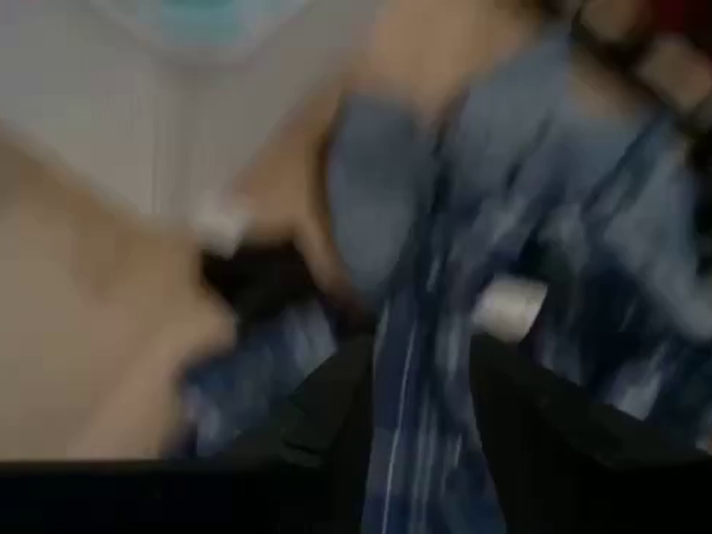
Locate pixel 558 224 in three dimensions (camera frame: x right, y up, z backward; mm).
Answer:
(136, 28, -314)

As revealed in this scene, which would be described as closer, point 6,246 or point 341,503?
point 341,503

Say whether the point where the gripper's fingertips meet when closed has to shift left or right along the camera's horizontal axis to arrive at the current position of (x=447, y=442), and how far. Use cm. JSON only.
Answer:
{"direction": "right", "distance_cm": 3.9}

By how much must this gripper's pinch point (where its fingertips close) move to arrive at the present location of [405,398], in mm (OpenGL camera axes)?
(16, -63, -192)

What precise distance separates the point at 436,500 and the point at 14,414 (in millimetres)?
254

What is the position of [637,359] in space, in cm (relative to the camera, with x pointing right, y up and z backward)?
(17.9, -5.9, -29.4)

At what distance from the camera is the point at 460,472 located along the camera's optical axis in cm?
27.4

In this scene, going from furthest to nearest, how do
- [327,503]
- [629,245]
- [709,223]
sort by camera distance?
[709,223], [629,245], [327,503]

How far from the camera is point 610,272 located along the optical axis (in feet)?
1.02

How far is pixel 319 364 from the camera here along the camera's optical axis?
0.34m

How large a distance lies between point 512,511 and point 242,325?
0.968ft

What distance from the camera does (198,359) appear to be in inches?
12.70

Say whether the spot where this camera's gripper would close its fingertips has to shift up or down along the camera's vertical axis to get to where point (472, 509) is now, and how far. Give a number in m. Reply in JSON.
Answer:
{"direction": "down", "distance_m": 0.117}

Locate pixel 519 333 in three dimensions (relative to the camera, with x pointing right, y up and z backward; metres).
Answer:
(0.104, -0.042, -0.299)

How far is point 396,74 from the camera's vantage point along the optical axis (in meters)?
0.50

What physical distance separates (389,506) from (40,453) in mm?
208

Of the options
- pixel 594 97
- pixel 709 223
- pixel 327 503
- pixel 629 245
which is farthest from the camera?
pixel 709 223

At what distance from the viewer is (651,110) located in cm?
65.3

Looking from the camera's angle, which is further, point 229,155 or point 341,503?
point 229,155

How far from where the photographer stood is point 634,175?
330 millimetres

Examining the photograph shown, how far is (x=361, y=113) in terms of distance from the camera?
41.1 centimetres

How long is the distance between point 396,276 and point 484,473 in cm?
14.6

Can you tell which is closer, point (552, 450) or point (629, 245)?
point (552, 450)

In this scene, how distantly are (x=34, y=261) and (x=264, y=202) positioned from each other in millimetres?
163

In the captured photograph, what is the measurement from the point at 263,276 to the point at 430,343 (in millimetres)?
138

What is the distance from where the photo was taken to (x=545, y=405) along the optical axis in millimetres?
69

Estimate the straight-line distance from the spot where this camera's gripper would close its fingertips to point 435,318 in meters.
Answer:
0.22
